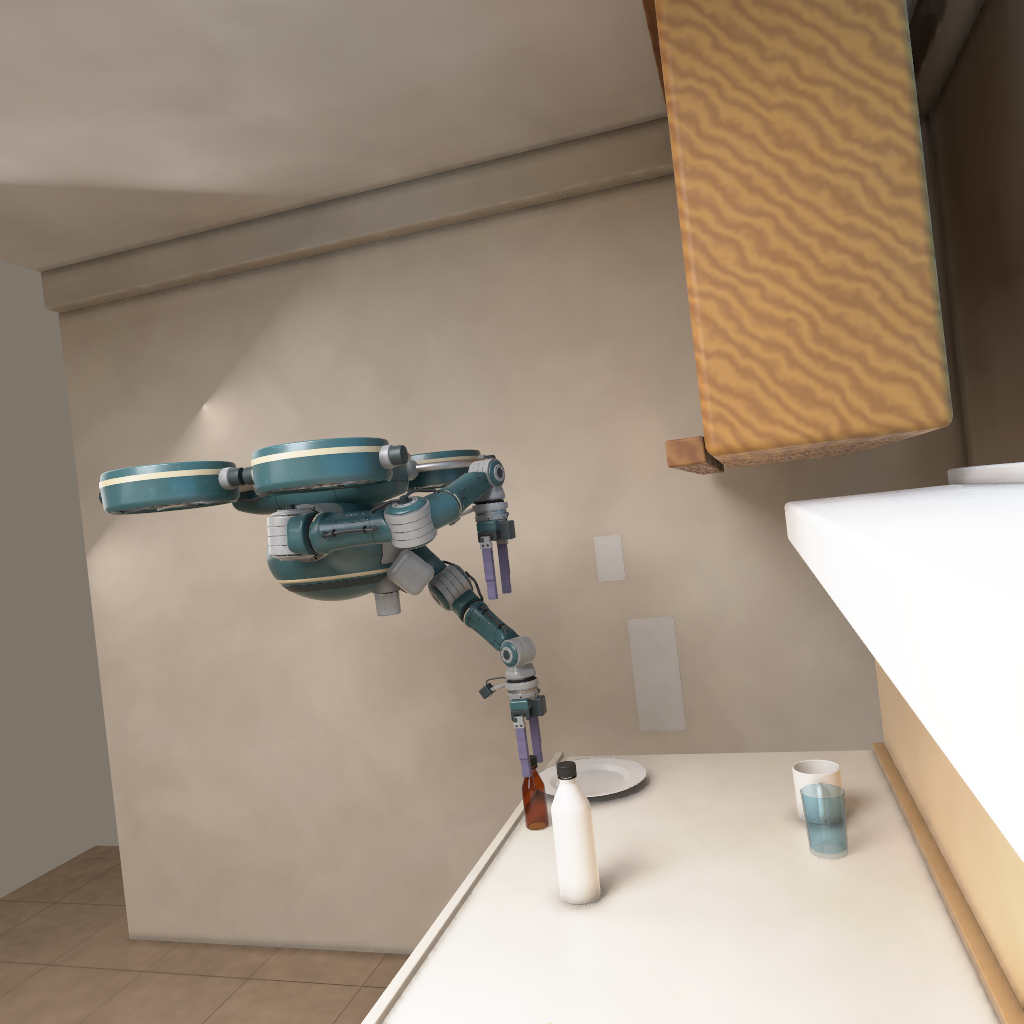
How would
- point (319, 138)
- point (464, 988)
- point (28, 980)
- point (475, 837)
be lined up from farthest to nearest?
point (28, 980), point (475, 837), point (319, 138), point (464, 988)

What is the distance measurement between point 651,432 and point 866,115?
132.3cm

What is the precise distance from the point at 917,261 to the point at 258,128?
5.923 ft

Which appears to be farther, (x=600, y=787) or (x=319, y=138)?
(x=319, y=138)

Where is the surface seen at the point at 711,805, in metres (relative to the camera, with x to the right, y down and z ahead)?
(0.408, 0.600, 1.635)

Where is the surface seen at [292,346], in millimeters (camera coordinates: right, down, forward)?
(-807, -608, 2937)

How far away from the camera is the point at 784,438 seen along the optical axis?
1376 millimetres

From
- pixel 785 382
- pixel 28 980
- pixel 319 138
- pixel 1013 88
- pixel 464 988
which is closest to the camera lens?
pixel 464 988

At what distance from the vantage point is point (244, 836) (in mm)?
3064

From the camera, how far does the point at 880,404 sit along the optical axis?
1330 millimetres

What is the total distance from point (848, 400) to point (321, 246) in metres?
2.069

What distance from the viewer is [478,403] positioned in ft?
8.989

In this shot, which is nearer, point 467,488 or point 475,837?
point 467,488

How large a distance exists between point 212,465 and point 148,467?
0.106 m

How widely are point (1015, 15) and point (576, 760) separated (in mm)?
1857

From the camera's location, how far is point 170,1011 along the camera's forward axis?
269.4 centimetres

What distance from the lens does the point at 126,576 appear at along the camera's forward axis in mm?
3183

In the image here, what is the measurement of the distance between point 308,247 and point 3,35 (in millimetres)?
1159

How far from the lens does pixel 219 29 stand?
5.922 ft

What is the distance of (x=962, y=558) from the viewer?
349mm

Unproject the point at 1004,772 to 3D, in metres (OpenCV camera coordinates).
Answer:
(0.145, 0.077, 0.235)

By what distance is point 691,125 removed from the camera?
1402mm

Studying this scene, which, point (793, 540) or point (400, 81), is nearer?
point (793, 540)
